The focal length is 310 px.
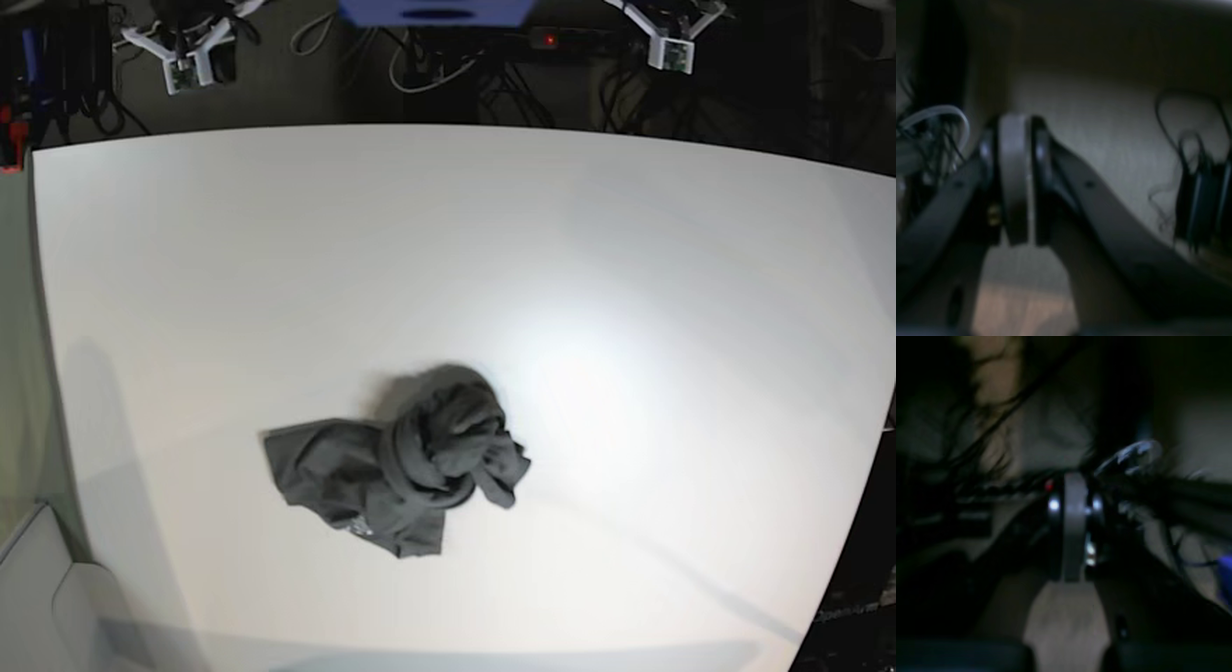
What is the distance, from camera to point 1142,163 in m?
0.476

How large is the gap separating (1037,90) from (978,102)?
3.36 inches

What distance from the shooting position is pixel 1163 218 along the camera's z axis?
1.617 feet

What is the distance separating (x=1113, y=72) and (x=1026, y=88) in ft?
0.423

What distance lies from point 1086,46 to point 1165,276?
0.428m

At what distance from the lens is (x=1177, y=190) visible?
1.615 ft

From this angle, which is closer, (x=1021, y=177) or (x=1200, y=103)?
(x=1021, y=177)

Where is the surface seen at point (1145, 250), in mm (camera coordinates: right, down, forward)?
(16, 16, 64)

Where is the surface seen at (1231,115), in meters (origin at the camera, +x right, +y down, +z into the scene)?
(0.251, -0.081, 0.498)

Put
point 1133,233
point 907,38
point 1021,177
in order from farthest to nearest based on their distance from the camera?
point 907,38 > point 1021,177 > point 1133,233

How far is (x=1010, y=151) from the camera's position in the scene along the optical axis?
91 mm

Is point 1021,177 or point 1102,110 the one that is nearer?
point 1021,177

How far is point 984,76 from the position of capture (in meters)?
0.415

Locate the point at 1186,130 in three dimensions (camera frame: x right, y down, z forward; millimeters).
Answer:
(182, -57, 486)

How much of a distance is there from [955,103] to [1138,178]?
0.289 metres

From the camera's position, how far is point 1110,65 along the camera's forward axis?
1.477ft

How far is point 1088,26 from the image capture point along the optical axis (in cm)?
43.7

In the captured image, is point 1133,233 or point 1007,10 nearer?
point 1133,233

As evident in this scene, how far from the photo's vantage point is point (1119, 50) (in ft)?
1.478

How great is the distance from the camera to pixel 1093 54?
1.454 feet

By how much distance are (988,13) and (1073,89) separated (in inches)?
6.18

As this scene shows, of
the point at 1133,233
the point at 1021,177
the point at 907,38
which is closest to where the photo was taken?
the point at 1133,233

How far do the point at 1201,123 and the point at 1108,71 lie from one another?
0.536 feet
